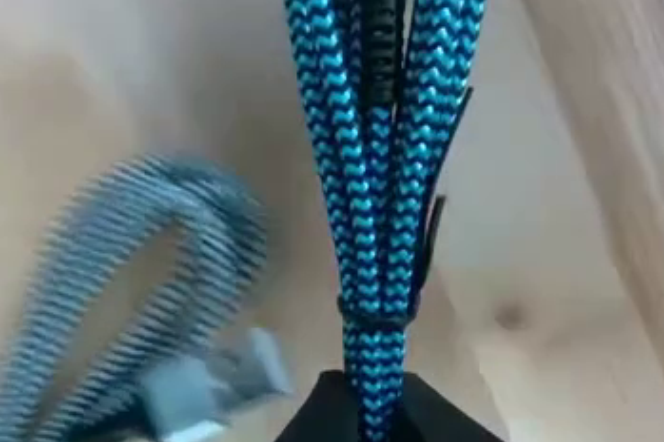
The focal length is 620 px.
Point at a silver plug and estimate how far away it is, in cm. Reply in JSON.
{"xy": [198, 389], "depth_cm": 11.6}
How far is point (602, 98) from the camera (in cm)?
11.5
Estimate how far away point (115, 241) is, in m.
0.117
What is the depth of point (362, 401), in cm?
9.3
